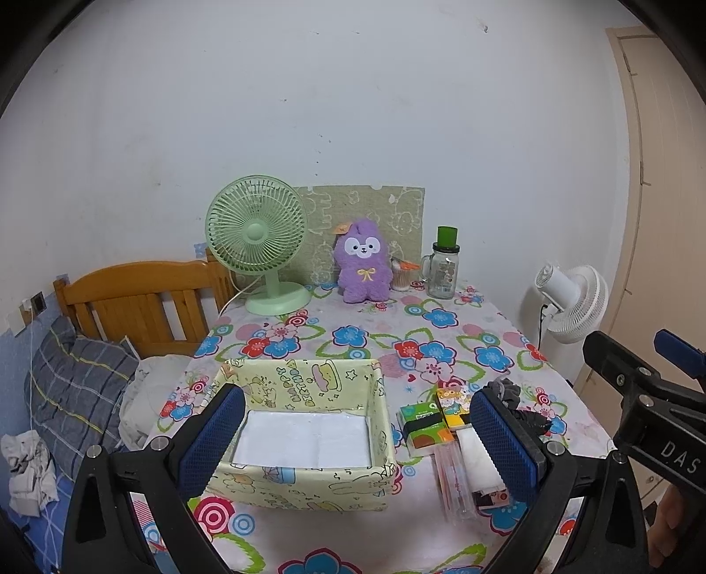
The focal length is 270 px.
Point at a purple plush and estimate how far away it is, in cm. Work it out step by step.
Position in the image: (364, 264)
Opposite edges: (338, 265), (389, 257)
Span in pixels = √((389 − 338)² + (265 − 257)²) = 52 px
Real span ≈ 13.7 cm
Depth = focal length × real span ÷ span in pixels = 270 × 13.7 ÷ 52 = 71.1 cm
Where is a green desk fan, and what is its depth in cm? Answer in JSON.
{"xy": [260, 238], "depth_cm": 51.2}
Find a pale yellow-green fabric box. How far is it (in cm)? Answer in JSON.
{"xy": [309, 488], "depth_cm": 19.6}
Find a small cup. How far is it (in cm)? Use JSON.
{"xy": [402, 275], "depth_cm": 74.0}
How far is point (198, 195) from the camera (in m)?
0.65
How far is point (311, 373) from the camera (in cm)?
32.8
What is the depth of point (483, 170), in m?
0.69
